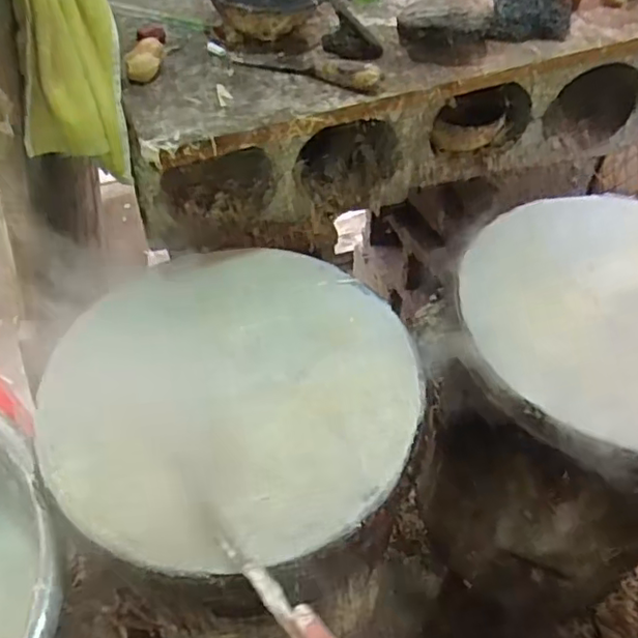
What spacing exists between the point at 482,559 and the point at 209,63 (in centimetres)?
76.1

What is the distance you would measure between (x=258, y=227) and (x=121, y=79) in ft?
0.85

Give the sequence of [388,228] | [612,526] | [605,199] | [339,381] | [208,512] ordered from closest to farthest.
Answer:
[208,512] → [339,381] → [612,526] → [605,199] → [388,228]

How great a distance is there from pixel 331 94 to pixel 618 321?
0.40m

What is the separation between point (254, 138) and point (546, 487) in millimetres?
496

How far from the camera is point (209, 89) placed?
27.33 inches

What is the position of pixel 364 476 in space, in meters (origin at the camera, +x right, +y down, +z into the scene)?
(0.041, 0.143, 0.573)

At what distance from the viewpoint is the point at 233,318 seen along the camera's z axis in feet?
2.12

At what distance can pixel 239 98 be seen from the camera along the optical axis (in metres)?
0.68

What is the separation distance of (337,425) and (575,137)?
2.151 ft

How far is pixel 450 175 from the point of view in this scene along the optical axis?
0.95 m

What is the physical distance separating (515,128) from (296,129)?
1.313 feet

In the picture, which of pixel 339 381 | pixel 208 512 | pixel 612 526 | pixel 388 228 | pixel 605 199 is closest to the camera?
pixel 208 512

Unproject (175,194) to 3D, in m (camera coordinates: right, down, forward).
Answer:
(-0.194, -0.168, 0.853)

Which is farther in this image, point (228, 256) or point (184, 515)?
point (228, 256)

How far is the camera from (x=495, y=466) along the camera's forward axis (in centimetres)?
76.8

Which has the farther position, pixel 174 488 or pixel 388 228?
pixel 388 228

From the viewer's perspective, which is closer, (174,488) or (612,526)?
(174,488)

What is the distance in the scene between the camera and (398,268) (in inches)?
53.82

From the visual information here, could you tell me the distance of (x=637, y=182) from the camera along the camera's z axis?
1308 millimetres

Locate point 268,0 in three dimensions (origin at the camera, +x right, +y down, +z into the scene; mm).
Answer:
(-63, -399, 791)

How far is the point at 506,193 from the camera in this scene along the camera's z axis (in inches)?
37.82

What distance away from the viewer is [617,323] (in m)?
0.69
